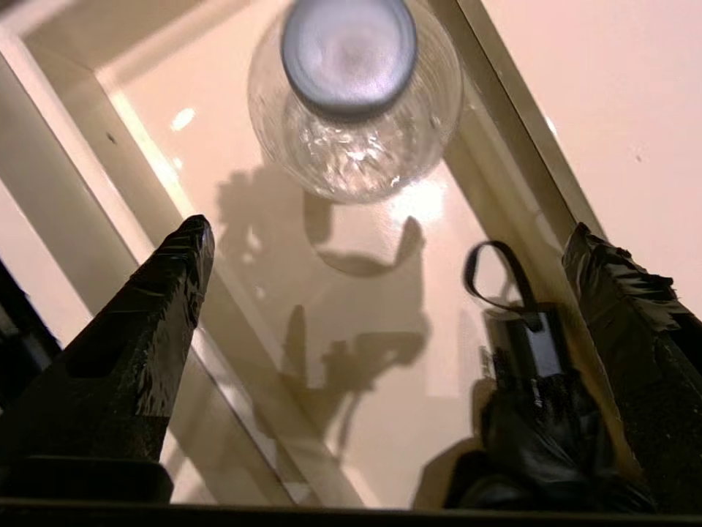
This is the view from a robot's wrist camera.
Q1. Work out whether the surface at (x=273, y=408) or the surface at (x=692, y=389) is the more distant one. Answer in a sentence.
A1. Looking at the surface at (x=273, y=408) and the surface at (x=692, y=389), the one further back is the surface at (x=273, y=408).

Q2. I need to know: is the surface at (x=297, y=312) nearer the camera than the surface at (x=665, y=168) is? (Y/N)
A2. N.

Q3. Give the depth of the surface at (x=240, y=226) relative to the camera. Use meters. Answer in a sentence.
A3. Seen from the camera, the surface at (x=240, y=226) lies at a depth of 0.301 m.

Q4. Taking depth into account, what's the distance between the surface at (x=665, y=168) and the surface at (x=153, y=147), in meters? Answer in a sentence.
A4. The vector from the surface at (x=665, y=168) to the surface at (x=153, y=147) has a length of 0.272 m.

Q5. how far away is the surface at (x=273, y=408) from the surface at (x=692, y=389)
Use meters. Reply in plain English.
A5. Straight-line distance, the surface at (x=692, y=389) to the surface at (x=273, y=408): 0.235 m.

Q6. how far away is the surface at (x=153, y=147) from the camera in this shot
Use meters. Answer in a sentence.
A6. The surface at (x=153, y=147) sits 0.297 m from the camera.

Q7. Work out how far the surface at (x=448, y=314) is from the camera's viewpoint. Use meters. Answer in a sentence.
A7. The image puts the surface at (x=448, y=314) at a depth of 0.309 m.

